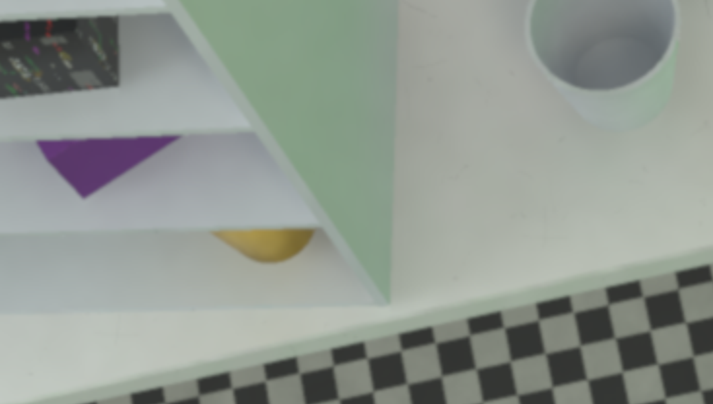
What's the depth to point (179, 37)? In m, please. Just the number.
1.25

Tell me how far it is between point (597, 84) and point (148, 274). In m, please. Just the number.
0.28

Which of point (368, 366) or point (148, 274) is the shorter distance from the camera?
point (148, 274)

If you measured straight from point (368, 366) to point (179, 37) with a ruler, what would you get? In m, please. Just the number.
1.02

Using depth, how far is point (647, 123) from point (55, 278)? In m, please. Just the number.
0.35

